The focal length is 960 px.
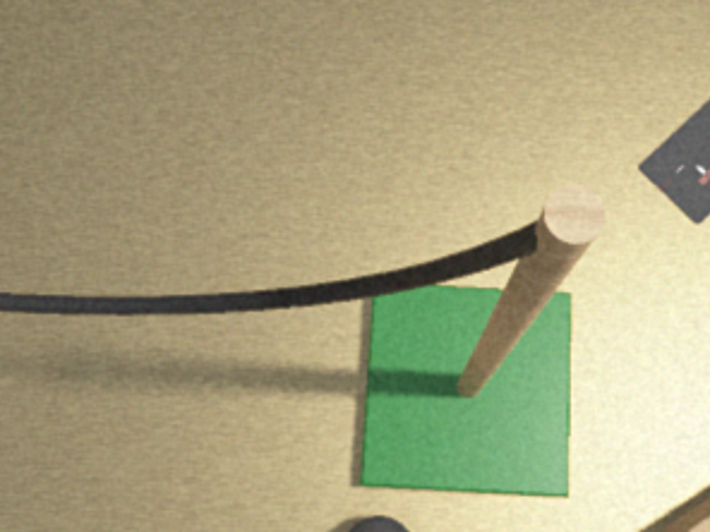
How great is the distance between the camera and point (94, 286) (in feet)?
1.98

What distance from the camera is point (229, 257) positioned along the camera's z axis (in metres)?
0.60

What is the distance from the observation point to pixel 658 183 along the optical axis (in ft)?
1.97

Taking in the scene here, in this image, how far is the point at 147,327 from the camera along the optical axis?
0.60 meters

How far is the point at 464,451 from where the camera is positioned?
555mm

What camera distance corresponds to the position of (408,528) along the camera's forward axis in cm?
56.2

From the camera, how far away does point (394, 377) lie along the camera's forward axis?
567 millimetres

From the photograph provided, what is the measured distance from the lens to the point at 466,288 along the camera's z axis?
0.58 m
